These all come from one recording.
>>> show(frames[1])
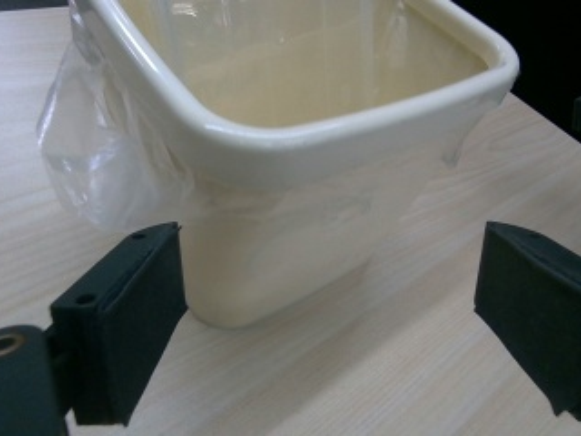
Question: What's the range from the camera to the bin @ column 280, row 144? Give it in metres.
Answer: Approximately 0.108 meters.

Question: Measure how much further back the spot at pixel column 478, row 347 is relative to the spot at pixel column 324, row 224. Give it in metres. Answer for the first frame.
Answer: Roughly 0.064 meters.

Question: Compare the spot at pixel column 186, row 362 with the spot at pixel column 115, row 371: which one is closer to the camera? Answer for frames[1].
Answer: The spot at pixel column 115, row 371 is closest.

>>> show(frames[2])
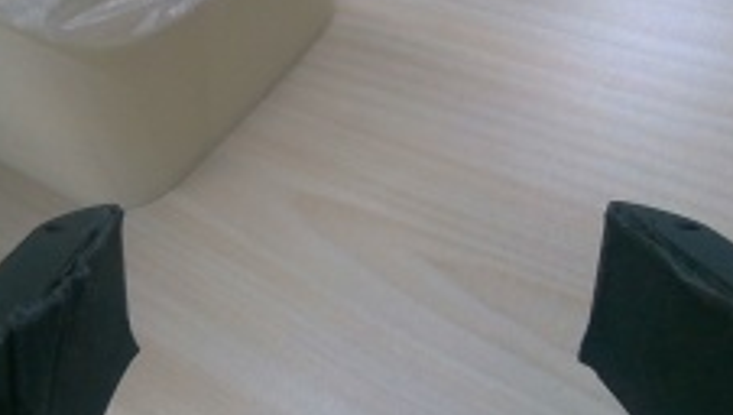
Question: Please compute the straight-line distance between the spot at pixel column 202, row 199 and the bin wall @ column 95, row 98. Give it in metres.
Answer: Somewhere around 0.053 meters.

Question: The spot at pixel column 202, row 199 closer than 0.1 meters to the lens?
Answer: no

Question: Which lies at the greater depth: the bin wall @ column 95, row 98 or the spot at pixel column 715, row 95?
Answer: The spot at pixel column 715, row 95 is the more distant one.

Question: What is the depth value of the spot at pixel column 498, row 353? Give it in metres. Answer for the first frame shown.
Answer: I'd say 0.250 meters.

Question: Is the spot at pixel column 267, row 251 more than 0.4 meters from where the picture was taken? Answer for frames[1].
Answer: no

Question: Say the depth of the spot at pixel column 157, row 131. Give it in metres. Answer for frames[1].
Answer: Somewhere near 0.128 meters.

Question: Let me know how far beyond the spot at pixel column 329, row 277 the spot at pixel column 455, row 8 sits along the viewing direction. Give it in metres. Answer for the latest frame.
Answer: Something like 0.076 meters.

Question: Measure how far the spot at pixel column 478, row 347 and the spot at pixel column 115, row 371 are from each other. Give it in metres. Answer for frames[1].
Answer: They're about 0.244 meters apart.

